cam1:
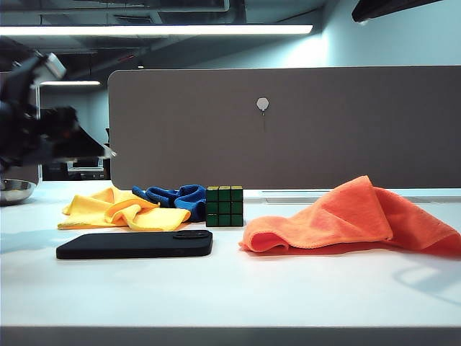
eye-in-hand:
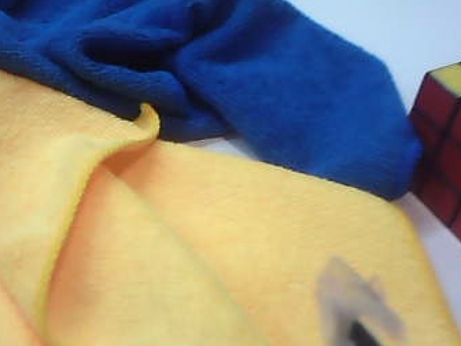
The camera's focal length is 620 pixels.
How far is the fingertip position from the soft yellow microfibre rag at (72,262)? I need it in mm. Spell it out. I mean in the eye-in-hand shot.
one hundred twenty-seven millimetres

